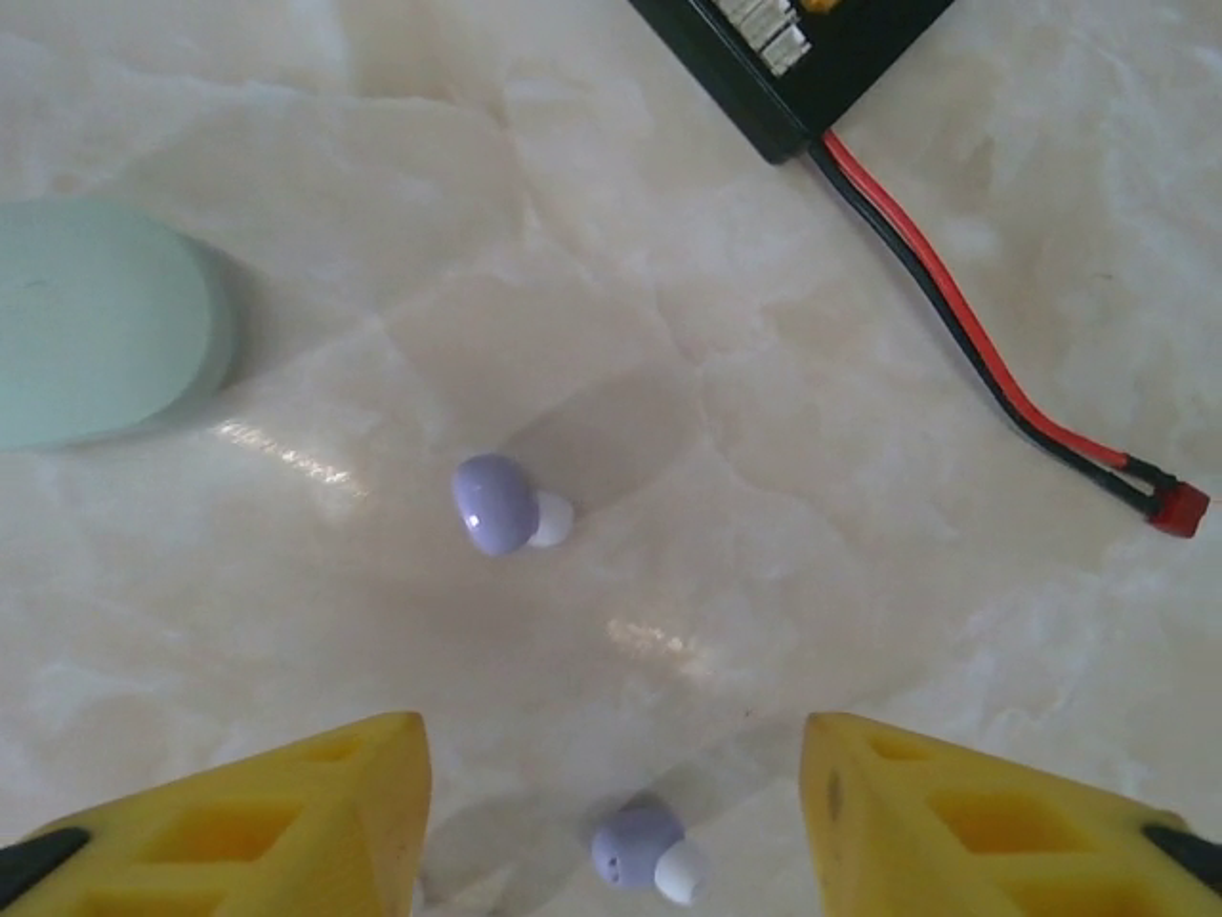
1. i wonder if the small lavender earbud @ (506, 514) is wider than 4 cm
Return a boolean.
false
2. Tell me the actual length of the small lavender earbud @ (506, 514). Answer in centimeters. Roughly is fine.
In the real world, the longest dimension of the small lavender earbud @ (506, 514) is about 3 cm.
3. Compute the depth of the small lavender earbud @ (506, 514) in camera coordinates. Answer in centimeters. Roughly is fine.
From the look of it, the small lavender earbud @ (506, 514) is 15 cm from the camera.
